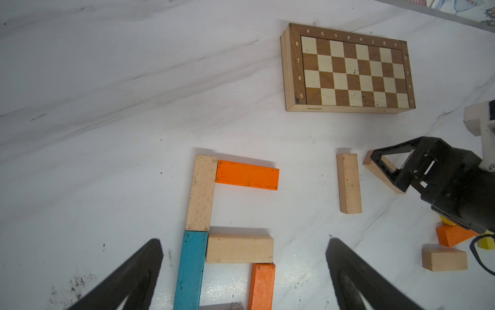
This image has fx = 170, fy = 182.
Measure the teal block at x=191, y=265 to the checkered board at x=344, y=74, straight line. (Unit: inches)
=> 13.3
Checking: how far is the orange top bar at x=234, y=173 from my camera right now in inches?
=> 9.3
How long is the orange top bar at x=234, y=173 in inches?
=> 3.5
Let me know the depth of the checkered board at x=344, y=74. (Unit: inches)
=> 11.0
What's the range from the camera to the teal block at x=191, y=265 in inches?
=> 8.3
